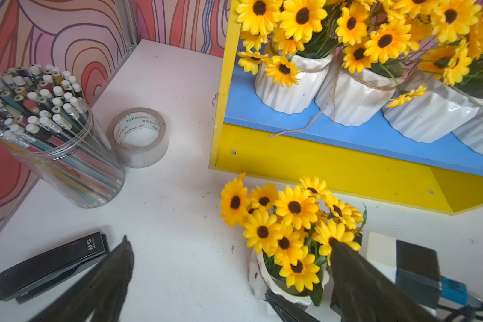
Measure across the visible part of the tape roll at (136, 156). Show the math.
Actual size ≈ 10.7 cm
Opposite edges: (126, 110), (153, 164)
Size in pixels = √((153 − 126)² + (164 − 110)²) = 60 px
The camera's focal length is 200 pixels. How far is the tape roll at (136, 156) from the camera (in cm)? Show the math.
Distance from the camera = focal length × actual size ÷ size in pixels = 200 × 10.7 ÷ 60 = 35.7 cm
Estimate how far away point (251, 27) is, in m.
0.178
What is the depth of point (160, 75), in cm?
50.7
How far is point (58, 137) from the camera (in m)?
0.195
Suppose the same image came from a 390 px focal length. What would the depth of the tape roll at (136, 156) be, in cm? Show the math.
Distance from the camera = focal length × actual size ÷ size in pixels = 390 × 10.7 ÷ 60 = 69.5 cm
